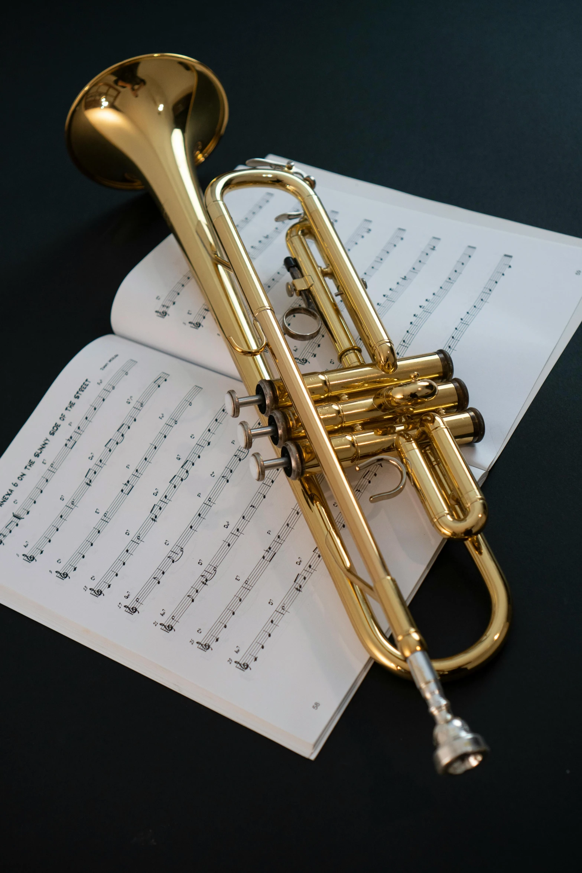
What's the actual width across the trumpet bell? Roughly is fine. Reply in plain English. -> To fit around the trumpet bell, the fingers should spread 12 cm.
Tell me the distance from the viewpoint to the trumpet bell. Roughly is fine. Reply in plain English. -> The distance between the camera and the trumpet bell comes out to 72 cm.
